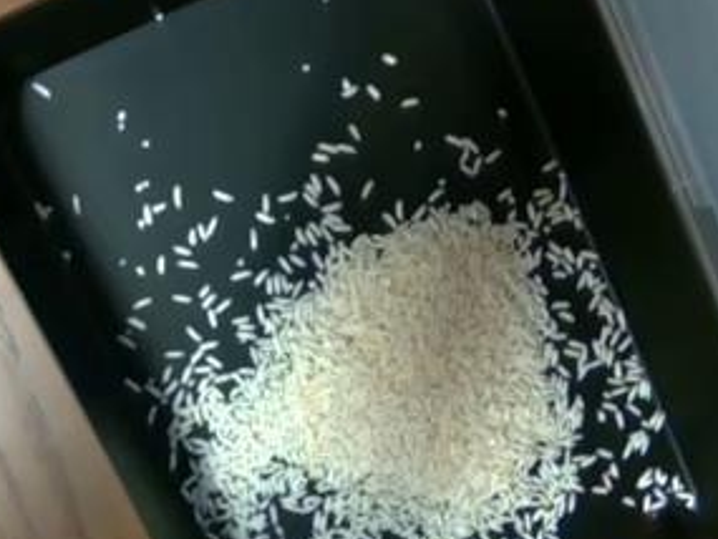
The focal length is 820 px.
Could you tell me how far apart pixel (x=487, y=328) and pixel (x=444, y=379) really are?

about 2.3 cm

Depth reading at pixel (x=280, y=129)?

about 26.2 cm

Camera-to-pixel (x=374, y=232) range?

about 27.3 cm

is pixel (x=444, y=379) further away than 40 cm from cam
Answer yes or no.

no

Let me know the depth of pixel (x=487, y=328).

about 28.7 cm

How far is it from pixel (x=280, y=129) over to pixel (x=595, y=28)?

about 9.9 cm

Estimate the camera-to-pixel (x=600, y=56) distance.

about 25.6 cm

